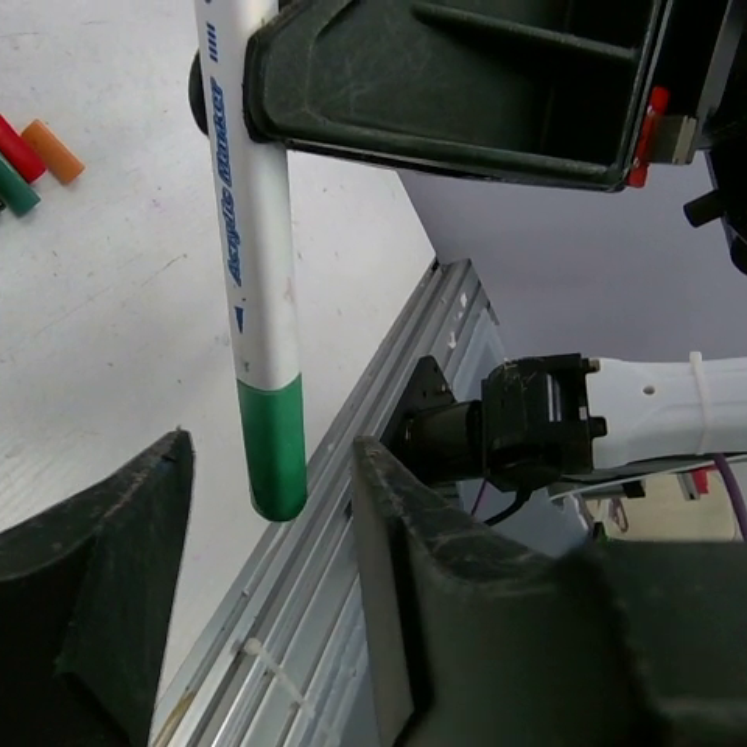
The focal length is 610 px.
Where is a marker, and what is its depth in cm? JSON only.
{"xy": [249, 170], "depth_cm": 9.7}
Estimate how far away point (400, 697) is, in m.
0.082
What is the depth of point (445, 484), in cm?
49.8
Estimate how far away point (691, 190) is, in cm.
57.7
